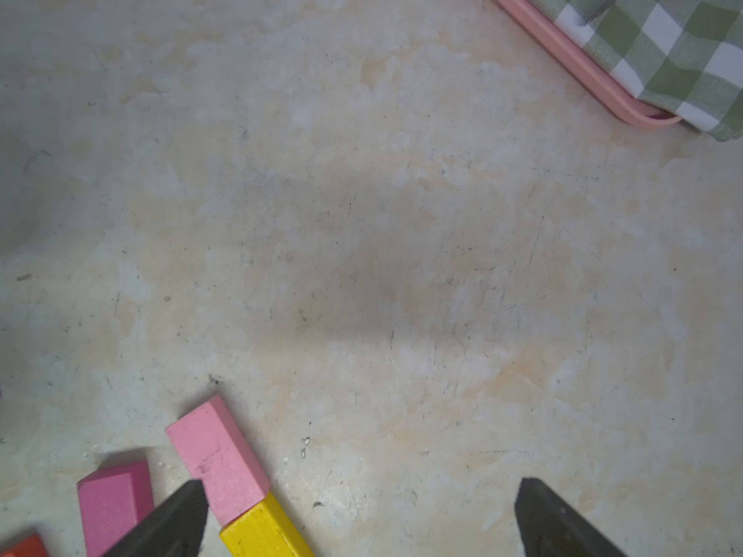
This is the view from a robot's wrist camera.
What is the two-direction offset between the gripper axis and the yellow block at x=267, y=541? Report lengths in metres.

Left by 0.054 metres / down by 0.100 metres

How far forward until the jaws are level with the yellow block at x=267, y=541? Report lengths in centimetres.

3.8 centimetres

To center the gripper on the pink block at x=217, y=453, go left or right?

Left

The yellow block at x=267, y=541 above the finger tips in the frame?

No

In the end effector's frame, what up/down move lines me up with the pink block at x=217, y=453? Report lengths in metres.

Down by 0.059 metres

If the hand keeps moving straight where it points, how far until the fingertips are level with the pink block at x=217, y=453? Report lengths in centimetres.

5.7 centimetres

